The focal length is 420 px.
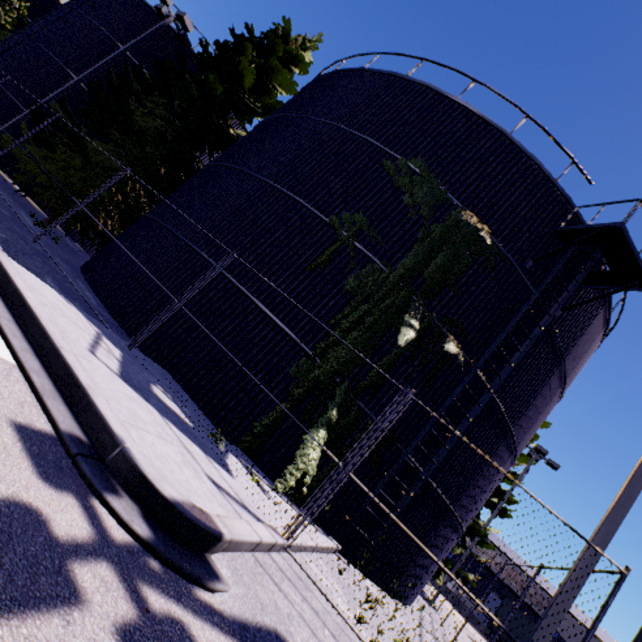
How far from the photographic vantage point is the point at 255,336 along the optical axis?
10.8 metres

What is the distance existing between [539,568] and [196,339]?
9.66m

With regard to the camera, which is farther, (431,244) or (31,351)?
(431,244)

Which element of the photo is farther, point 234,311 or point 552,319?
point 552,319

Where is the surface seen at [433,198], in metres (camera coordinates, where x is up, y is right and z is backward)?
(3.60, 3.29, -11.97)

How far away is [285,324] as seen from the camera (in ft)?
35.8

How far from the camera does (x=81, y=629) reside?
2344mm

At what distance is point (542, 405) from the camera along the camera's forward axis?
1462 cm

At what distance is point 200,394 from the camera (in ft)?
34.0

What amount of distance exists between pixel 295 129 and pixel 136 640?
46.6 feet

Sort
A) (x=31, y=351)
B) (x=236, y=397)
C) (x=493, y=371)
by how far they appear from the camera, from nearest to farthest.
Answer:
1. (x=31, y=351)
2. (x=236, y=397)
3. (x=493, y=371)

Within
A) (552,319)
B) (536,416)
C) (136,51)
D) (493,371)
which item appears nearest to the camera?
(493,371)

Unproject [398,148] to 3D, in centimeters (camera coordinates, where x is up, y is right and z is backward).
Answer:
(538, 240, -1256)

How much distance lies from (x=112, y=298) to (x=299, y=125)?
27.3 feet

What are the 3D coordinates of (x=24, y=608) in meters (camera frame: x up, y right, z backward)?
(-1.40, -1.46, -2.14)

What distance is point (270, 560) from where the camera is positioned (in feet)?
18.6

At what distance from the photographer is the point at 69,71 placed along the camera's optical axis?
2145cm

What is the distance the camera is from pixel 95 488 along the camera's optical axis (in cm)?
354

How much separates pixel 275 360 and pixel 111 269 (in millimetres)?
6346

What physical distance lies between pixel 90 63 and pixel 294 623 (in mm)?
27223

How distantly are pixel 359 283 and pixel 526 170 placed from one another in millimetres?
6615

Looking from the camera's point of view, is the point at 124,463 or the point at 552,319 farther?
the point at 552,319

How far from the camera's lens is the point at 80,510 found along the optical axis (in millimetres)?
3193
